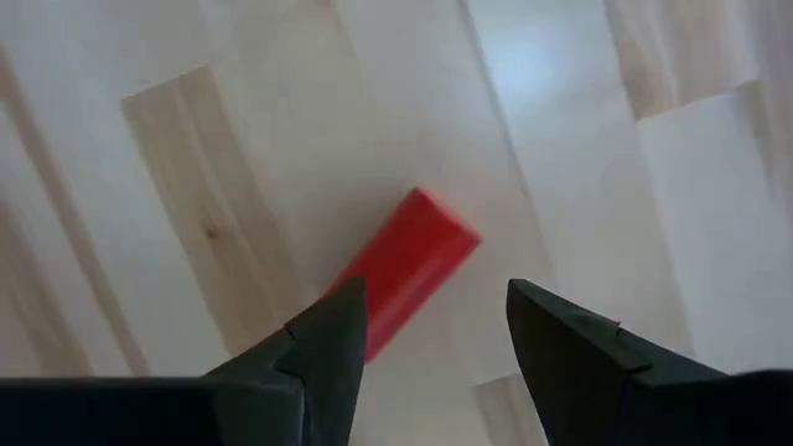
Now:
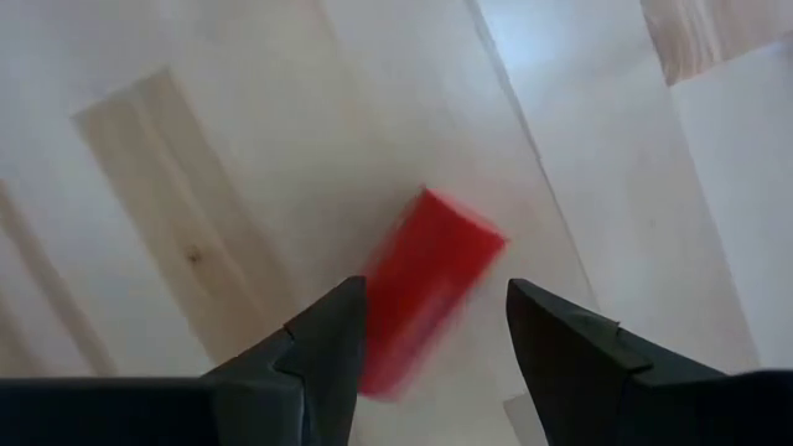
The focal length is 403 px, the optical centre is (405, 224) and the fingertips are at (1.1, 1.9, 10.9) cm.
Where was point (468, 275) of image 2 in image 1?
[445, 264]
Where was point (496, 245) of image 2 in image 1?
[472, 244]
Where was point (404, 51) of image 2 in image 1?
[411, 68]
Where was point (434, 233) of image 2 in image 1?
[421, 229]
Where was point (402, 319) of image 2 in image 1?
[387, 299]
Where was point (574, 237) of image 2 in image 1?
[542, 241]
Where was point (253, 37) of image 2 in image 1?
[283, 44]
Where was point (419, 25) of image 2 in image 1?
[426, 47]
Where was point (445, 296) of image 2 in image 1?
[424, 285]
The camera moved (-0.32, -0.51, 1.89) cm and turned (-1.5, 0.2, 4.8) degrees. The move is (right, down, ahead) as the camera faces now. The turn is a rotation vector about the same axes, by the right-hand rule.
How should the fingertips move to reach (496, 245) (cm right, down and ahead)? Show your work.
Same point in image 1: (472, 244)
Lens distortion: small
With the camera's turn undone = (472, 244) rotated by (1.5, -0.2, -4.8) degrees = (472, 228)
Parallax in x = 472 - 496 = -24 px
Pixels from centre = 472 - 405 = 67 px
Depth = (focal length * move right - pixels from centre * move ahead) / parallax = (403 * (-0.32) - 67 * 1.89) / (-24) = (-128.96 - 126.63) / (-24) = -255.59 / (-24) = 10.6 cm
Right of the camera = (x - centre x) * depth / focal length = (496 - 405) * 10.6 / 403 = 2.4 cm
Down from the camera = (y - centre y) * depth / focal length = (245 - 224) * 10.6 / 403 = 0.6 cm
Offset = (right, down, depth) - fingertips = (2.4, 0.6, 10.6) - (1.1, 1.9, 10.9) = (1.3, -1.3, -0.3) cm
Between the fingers? maybe
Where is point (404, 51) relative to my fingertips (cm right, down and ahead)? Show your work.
Same point in image 1: (411, 68)
Lens distortion: small
With the camera's turn undone = (411, 68) rotated by (1.5, -0.2, -4.8) degrees = (396, 56)
Parallax in x = 396 - 404 = -8 px, too small to triangulate
Depth by eye ≈ 12.2 cm
Right of the camera = (x - centre x) * depth / focal length = (404 - 405) * 12.2 / 403 = 0.0 cm
Down from the camera = (y - centre y) * depth / focal length = (51 - 224) * 12.2 / 403 = -5.2 cm
Offset = (right, down, depth) - fingertips = (0.0, -5.2, 12.2) - (1.1, 1.9, 10.9) = (-1.1, -7.1, 1.3) cm
Between the fingers? no
